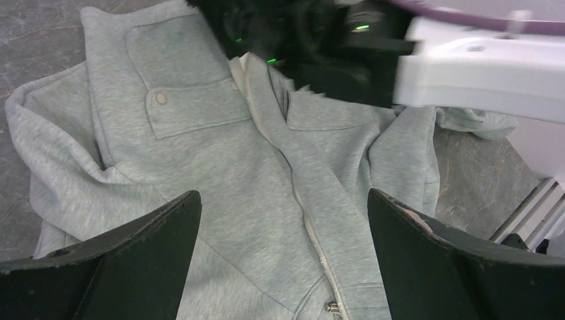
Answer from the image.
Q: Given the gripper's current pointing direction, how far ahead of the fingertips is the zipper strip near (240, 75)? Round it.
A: 31 centimetres along the approach axis.
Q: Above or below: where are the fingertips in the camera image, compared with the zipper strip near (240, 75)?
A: In the camera image, the fingertips are below the zipper strip near (240, 75).
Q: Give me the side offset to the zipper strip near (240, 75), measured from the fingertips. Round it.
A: Just about 7 centimetres to the left.
